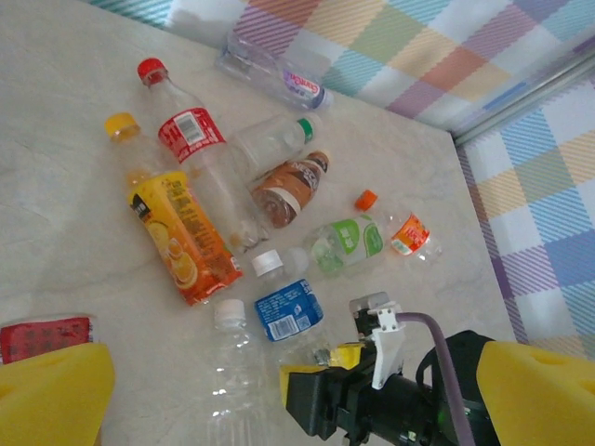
The Euclidean distance from the gripper fingertips to the ribbed white cap at pixel 265,262 is 0.309 m.
